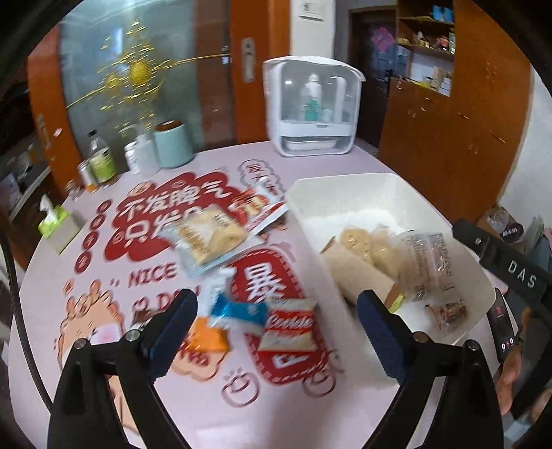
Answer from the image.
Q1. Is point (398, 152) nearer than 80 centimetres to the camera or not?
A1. no

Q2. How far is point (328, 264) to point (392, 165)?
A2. approx. 211.2 centimetres

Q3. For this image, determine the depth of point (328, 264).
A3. approx. 28.2 centimetres

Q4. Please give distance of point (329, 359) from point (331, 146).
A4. approx. 57.2 centimetres

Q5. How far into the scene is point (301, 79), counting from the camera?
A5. approx. 46.3 centimetres

